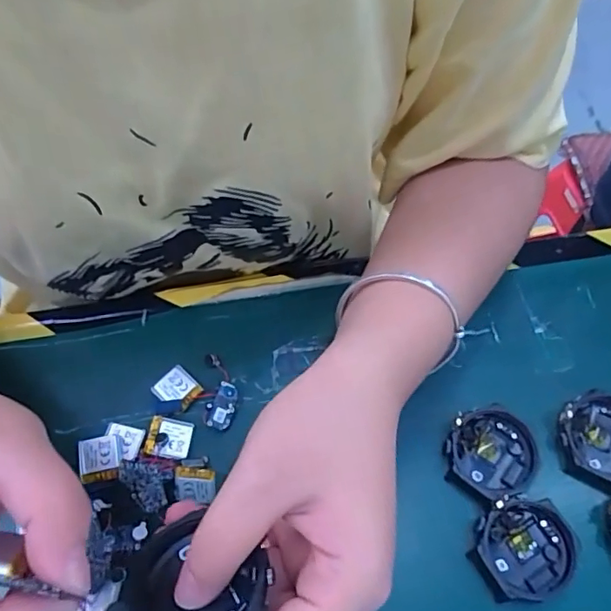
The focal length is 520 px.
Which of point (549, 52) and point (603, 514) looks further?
point (603, 514)

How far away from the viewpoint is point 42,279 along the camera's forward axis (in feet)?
0.974

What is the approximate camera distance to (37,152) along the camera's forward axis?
231mm

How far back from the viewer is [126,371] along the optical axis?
1.027 feet

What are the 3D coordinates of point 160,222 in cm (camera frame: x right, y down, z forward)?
(-7.7, -4.4, 28.2)

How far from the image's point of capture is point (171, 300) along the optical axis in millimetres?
335

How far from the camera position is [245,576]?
0.586 ft

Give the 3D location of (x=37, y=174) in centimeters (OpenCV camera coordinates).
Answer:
(-11.9, -5.8, 23.7)

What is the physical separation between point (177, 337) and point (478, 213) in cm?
19.2

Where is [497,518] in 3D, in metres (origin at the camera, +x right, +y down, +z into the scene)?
(0.102, 0.114, 0.275)

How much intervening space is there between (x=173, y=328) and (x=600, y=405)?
0.262 m

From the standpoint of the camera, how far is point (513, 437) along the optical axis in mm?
298

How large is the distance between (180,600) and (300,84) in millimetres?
202

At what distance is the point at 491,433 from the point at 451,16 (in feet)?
0.702

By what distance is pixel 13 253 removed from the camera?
27.2 cm

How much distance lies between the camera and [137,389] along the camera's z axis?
0.307 m

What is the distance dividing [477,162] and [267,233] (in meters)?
0.124

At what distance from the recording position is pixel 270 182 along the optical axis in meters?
0.262

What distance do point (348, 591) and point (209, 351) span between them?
0.184 meters

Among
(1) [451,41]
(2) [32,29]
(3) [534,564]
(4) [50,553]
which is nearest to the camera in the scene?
(4) [50,553]

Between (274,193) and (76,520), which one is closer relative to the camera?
(76,520)

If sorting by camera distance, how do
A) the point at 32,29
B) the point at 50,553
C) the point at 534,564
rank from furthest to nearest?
the point at 534,564 → the point at 32,29 → the point at 50,553
